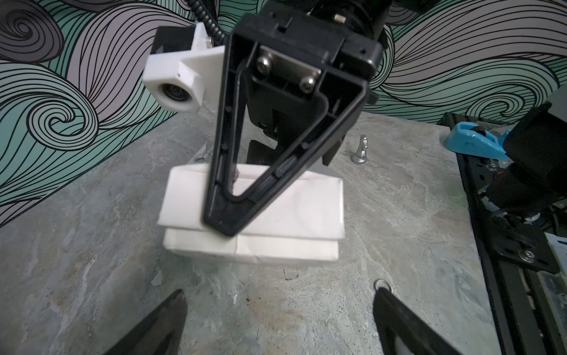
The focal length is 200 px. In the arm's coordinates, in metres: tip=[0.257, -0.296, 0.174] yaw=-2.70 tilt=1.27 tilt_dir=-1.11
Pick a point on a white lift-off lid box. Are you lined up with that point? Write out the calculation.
White lift-off lid box: pixel (301, 208)
Going straight down, the gripper lands at: (280, 293)
Error right in the image ≈ 0.010 m
Error up in the image ≈ 0.019 m
Image right, in the arm's axes = (cos(yaw), sin(yaw)) = (cos(-2.70), sin(-2.70)) = (-0.904, -0.427)
Image up, in the arm's axes = (-sin(yaw), cos(yaw)) = (0.427, -0.904)
Move = error right × image right + error up × image up = 0.010 × (-0.904, -0.427) + 0.019 × (0.427, -0.904) = (-0.001, -0.021) m
Target = tip + move = (0.257, -0.296) + (-0.001, -0.021) = (0.256, -0.317) m
Length of the move = √((-0.001)² + (-0.021)²) = 0.021 m
Lined up (within 0.02 m)? 0.021 ≥ 0.02, so no
